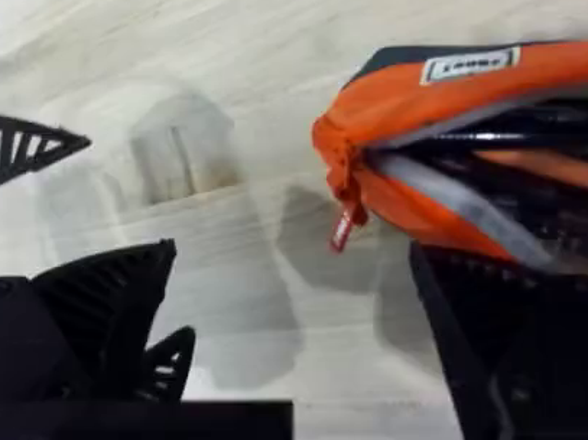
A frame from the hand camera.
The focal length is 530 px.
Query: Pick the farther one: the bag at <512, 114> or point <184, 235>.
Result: Point <184, 235>.
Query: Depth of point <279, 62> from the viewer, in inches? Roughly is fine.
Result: About 12 in.
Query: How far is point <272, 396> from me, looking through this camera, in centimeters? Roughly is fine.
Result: About 33 cm.
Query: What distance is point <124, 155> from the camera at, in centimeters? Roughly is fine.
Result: About 36 cm.
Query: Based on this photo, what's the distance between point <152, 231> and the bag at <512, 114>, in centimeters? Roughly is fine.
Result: About 24 cm.
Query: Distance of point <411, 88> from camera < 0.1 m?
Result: No.
